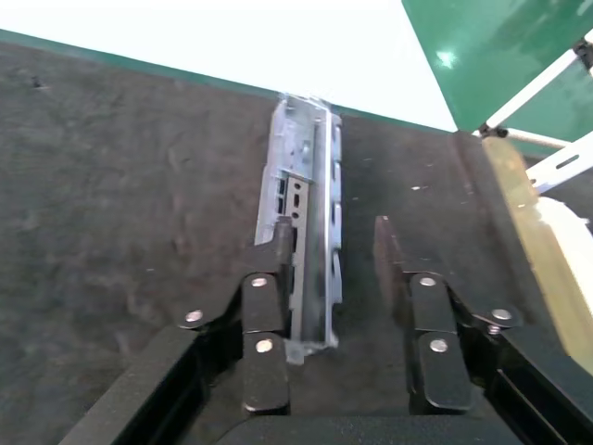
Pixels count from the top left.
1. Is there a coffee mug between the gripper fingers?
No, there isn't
2. Quick one: the spot at pixel 68,193 or the spot at pixel 517,134, which is farther out from the camera?
The spot at pixel 517,134 is more distant.
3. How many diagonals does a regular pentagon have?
A regular pentagon has five diagonals.
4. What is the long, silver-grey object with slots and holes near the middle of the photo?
A sheet-metal channel or rail
5. From the camera's point of view, which is nearer: the brass-coloured strip at 535,250 or the spot at pixel 233,289?
The spot at pixel 233,289, by the look of it.
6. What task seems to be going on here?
A two-fingered gripper seems to be reaching to pick up a metal part from a dark surface.
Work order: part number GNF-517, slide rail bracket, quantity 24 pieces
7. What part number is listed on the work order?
GNF-517
